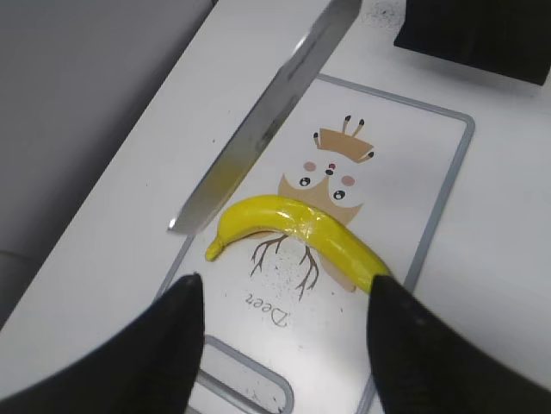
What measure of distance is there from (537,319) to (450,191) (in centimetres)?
12.9

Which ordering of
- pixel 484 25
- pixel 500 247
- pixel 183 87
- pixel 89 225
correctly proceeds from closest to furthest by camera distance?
pixel 500 247
pixel 484 25
pixel 89 225
pixel 183 87

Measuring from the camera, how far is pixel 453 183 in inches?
16.09

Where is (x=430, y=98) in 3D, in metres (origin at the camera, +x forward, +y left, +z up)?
(0.444, -0.159, 0.100)

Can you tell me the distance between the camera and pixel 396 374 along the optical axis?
9.6 cm

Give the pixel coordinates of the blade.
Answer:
(263, 129)

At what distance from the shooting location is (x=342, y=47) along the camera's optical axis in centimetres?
49.0

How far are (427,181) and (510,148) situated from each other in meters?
0.083

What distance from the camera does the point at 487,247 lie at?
384mm

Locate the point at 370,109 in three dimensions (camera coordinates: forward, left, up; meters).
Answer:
(0.453, -0.099, 0.091)

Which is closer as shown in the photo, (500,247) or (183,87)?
(500,247)

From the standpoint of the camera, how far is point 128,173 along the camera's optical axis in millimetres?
495

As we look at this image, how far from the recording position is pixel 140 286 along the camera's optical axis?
44.4 centimetres

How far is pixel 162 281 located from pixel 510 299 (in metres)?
0.328

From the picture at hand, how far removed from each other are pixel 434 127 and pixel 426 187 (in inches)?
2.64

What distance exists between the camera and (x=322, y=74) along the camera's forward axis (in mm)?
482

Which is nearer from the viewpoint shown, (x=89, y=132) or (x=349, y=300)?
(x=349, y=300)

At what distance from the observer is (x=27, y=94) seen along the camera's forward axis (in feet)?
1.396
